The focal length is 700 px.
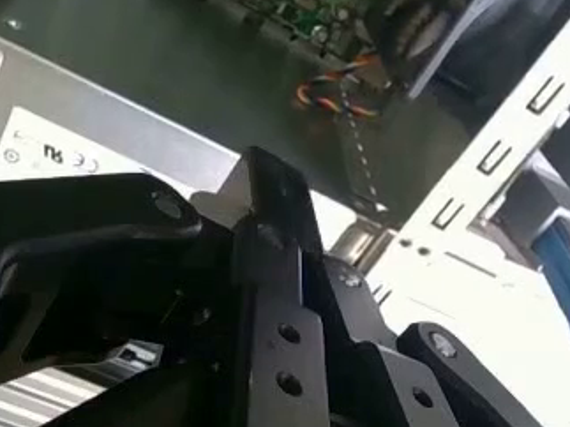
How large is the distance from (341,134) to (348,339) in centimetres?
18.6

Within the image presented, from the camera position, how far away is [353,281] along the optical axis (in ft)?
0.414

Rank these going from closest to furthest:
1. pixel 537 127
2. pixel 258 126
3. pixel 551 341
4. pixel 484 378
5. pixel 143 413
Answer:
pixel 143 413 → pixel 484 378 → pixel 537 127 → pixel 258 126 → pixel 551 341

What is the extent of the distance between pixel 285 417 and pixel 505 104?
0.482ft

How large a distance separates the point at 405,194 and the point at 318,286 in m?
0.119

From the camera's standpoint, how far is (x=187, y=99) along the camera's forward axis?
23.3 cm

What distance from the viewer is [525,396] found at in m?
0.506

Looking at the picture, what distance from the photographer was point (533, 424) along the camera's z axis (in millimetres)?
104

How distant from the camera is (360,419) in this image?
0.094m

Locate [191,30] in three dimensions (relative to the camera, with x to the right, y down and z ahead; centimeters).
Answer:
(-4.0, -7.7, 29.2)

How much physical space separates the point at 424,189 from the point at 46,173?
0.120m

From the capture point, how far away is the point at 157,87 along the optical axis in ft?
0.747

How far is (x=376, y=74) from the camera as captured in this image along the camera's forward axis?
309 mm

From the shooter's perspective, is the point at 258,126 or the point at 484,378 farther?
the point at 258,126

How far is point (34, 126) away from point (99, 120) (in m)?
0.021

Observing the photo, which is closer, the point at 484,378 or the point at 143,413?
the point at 143,413

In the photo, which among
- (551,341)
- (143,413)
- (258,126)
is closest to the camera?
(143,413)

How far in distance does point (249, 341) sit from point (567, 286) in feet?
0.992

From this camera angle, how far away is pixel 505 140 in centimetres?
20.4

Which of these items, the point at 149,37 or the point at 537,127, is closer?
the point at 537,127

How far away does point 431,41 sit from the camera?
216mm

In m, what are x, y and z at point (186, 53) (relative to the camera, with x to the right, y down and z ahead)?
(-0.038, -0.061, 0.266)

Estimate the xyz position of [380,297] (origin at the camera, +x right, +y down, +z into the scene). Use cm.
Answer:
(3.1, 2.8, 23.3)
